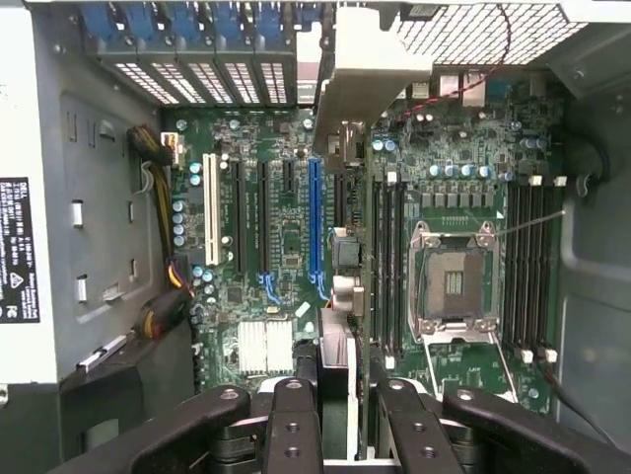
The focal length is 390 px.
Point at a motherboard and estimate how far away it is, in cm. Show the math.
Position in the image: (448, 188)
Edges: (181, 255), (557, 246)
Size in pixels = √((557 − 181)² + (255 − 246)²) = 376 px
Real size ≈ 31.3 cm
Depth = focal length × real size ÷ size in pixels = 390 × 31.3 ÷ 376 = 32.5 cm
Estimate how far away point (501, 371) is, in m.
0.33
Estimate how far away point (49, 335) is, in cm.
17.3
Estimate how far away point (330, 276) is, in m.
0.32
